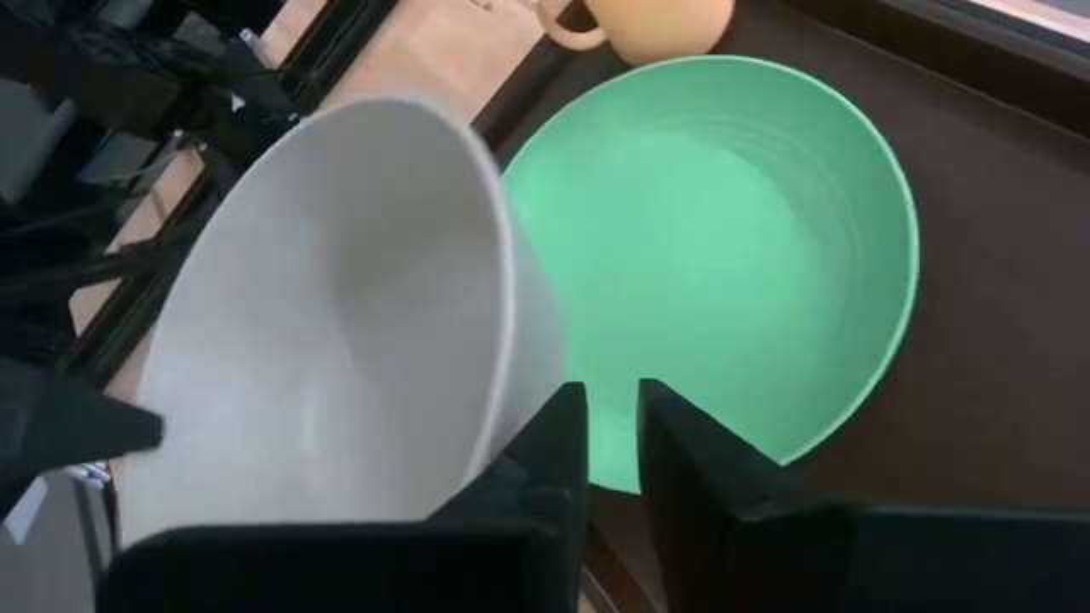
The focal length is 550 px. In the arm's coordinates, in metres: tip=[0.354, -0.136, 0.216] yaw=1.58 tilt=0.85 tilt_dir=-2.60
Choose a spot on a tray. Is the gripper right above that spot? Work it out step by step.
Tray: at (966, 82)
Where the gripper would land: (782, 467)
Gap right in the image ≈ 0.116 m
Gap up in the image ≈ 0.189 m
Image right, in the arm's axes = (cos(yaw), sin(yaw)) = (cos(1.58), sin(1.58)) = (-0.009, 1.000)
Image up, in the arm's axes = (-sin(yaw), cos(yaw)) = (-1.000, -0.009)
Move = gap right * image right + gap up * image up = 0.116 * (-0.009, 1.000) + 0.189 * (-1.000, -0.009) = (-0.190, 0.114) m
Target = tip + move = (0.354, -0.136) + (-0.190, 0.114) = (0.164, -0.022) m
Length of the move = sqrt((-0.190)^2 + 0.114^2) = 0.222 m
Lined up (within 0.02 m)? 0.222 >= 0.02, so no
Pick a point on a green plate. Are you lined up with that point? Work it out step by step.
Green plate: at (709, 194)
Where the gripper would land: (782, 467)
Gap right in the image ≈ -0.020 m
Gap up in the image ≈ 0.158 m
Image right, in the arm's axes = (cos(yaw), sin(yaw)) = (cos(1.58), sin(1.58)) = (-0.009, 1.000)
Image up, in the arm's axes = (-sin(yaw), cos(yaw)) = (-1.000, -0.009)
Move = gap right * image right + gap up * image up = -0.020 * (-0.009, 1.000) + 0.158 * (-1.000, -0.009) = (-0.158, -0.021) m
Target = tip + move = (0.354, -0.136) + (-0.158, -0.021) = (0.196, -0.157) m
Length of the move = sqrt((-0.158)^2 + (-0.021)^2) = 0.159 m
Lined up (within 0.02 m)? 0.159 >= 0.02, so no
